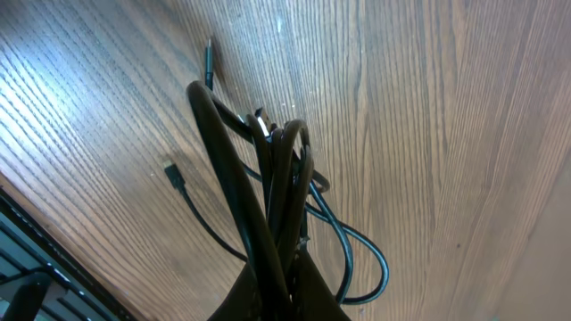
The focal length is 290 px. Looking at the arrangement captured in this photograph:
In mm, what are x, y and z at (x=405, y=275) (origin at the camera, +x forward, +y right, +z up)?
(558, 230, -223)

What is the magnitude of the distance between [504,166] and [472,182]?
60 millimetres

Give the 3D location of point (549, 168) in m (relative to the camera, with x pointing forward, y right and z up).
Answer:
(0.500, 0.457, -0.012)

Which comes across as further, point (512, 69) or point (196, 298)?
point (196, 298)

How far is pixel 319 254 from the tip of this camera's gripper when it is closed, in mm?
373

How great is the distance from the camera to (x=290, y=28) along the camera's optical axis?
26.1 cm

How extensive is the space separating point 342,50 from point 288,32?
0.191 feet

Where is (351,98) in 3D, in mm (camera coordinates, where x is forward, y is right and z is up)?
(317, 72, 68)

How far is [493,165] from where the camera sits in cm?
45.3

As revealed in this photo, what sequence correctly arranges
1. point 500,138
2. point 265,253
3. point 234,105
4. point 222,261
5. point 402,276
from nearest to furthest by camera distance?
point 265,253 < point 234,105 < point 222,261 < point 500,138 < point 402,276

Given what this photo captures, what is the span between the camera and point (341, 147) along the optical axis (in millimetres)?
349

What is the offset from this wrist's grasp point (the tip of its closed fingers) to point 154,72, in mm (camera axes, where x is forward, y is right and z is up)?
(154, -113, 110)

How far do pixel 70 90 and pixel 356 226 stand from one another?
15.02 inches

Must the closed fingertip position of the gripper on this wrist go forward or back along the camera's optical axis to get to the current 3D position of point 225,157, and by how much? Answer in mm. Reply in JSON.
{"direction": "back", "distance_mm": 23}

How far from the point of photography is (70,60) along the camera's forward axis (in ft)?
0.75

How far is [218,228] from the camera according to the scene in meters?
0.36

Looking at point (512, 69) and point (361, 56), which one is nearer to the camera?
point (361, 56)

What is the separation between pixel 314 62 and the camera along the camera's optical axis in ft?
0.93

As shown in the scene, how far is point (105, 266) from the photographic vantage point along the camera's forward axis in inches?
13.55

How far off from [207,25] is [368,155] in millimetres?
236

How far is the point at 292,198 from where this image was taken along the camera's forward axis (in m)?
0.10

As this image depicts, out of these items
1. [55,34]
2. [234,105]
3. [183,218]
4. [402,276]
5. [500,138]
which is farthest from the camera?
[402,276]

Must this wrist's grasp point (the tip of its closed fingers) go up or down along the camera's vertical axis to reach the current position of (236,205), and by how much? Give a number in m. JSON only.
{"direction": "up", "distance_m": 0.023}

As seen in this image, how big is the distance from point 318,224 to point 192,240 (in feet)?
0.56

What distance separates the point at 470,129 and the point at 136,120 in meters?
0.41

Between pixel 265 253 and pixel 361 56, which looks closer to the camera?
pixel 265 253

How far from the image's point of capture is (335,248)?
1.477 ft
